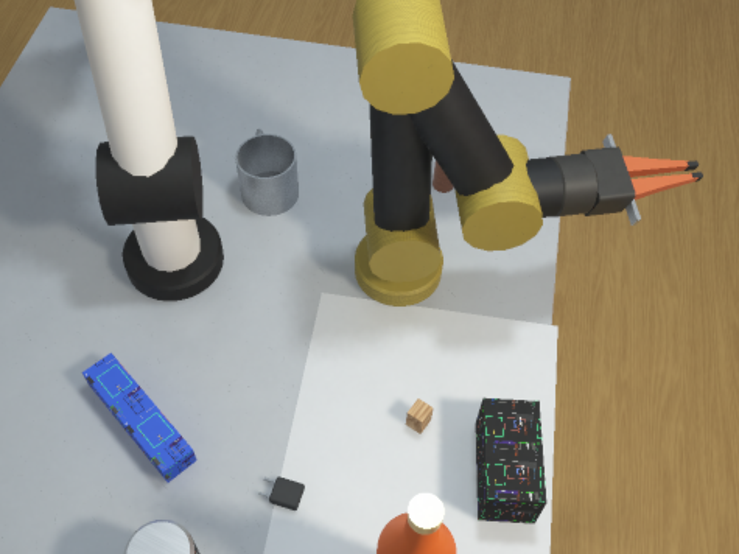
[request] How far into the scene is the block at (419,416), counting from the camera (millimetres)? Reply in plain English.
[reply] The distance between the lens and the block at (419,416) is 1038 millimetres.
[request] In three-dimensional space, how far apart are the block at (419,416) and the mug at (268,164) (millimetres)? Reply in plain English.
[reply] The segment joining the block at (419,416) and the mug at (268,164) has a length of 478 millimetres.
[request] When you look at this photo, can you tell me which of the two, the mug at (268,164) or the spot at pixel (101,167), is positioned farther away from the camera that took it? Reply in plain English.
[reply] Between the mug at (268,164) and the spot at pixel (101,167), the more distant from the lens is the mug at (268,164).
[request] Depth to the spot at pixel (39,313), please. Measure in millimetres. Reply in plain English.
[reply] The picture puts the spot at pixel (39,313) at a depth of 1152 millimetres.
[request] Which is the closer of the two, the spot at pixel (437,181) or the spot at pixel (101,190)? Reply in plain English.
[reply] Comparing the spot at pixel (437,181) with the spot at pixel (101,190), the nearer to the camera is the spot at pixel (101,190).
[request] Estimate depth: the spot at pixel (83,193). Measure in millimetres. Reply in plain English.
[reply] In this image, the depth of the spot at pixel (83,193) is roughly 1274 millimetres.
